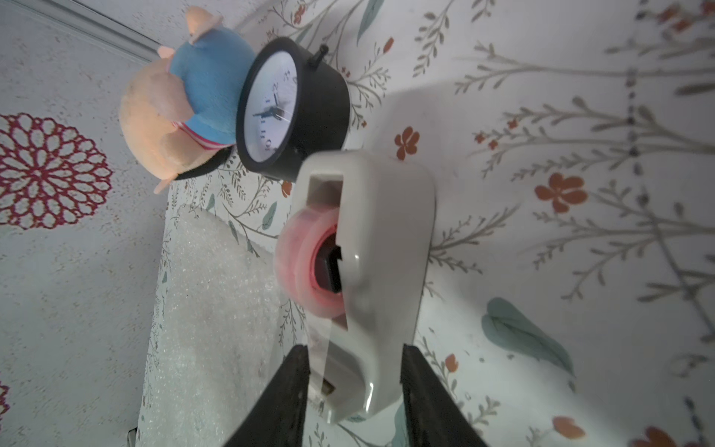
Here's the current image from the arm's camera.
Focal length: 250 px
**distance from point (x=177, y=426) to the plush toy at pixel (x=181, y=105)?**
16 in

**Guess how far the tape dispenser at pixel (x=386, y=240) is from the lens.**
4 in

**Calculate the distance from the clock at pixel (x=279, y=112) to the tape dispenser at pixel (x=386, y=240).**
5 in

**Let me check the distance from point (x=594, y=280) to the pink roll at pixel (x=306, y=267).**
4 in

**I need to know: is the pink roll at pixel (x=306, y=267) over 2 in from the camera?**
Yep

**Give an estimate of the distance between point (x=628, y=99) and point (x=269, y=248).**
9 in

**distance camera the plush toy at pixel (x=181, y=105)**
7 in

